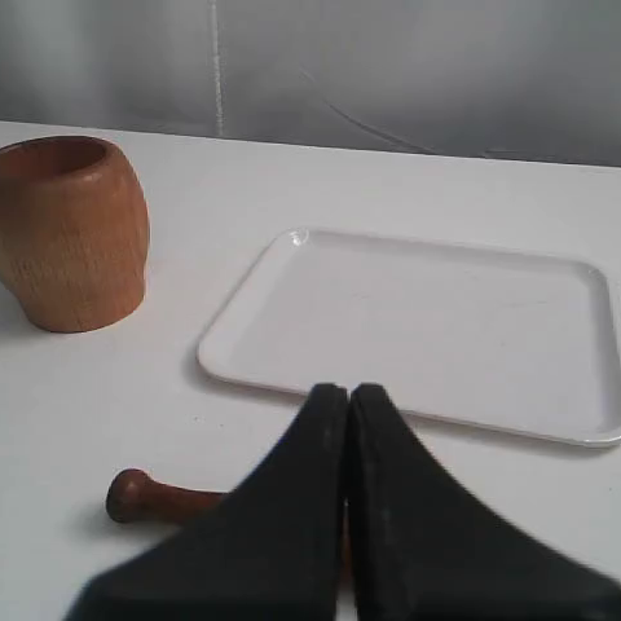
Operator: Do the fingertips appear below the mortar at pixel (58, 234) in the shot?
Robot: Yes.
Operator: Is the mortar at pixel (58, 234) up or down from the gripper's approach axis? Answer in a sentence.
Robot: In gripper coordinates, the vertical direction toward the mortar at pixel (58, 234) is down.
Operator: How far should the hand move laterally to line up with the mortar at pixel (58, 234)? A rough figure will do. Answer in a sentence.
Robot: The TCP must translate sideways to align with the mortar at pixel (58, 234), by 17 centimetres to the left.
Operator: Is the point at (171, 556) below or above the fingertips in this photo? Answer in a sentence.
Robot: The point at (171, 556) appears below the fingertips in the photo.
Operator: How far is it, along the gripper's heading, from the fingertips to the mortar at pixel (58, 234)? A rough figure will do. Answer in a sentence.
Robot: Only counting the approach direction, the mortar at pixel (58, 234) is forward of the fingertip plane by 27 centimetres.
